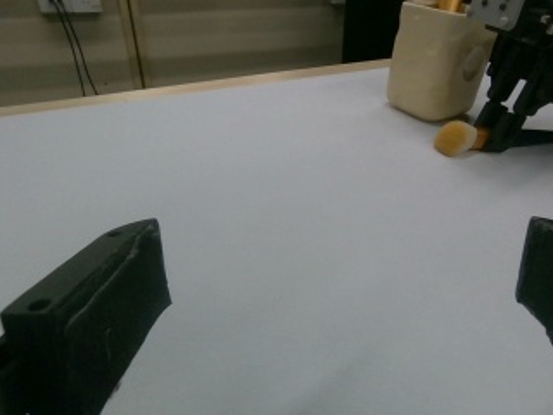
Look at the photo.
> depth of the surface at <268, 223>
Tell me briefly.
Somewhere near 24.9 centimetres.
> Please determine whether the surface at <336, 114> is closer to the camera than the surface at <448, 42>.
no
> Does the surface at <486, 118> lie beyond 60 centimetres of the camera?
no
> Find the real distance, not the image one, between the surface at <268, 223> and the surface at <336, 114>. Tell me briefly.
I get 20.5 centimetres.
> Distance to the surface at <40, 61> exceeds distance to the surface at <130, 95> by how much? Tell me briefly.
by 78.6 centimetres
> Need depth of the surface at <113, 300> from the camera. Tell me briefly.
It's 7.2 centimetres away.
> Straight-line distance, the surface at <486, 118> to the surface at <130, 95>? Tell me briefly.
That's roughly 41.1 centimetres.
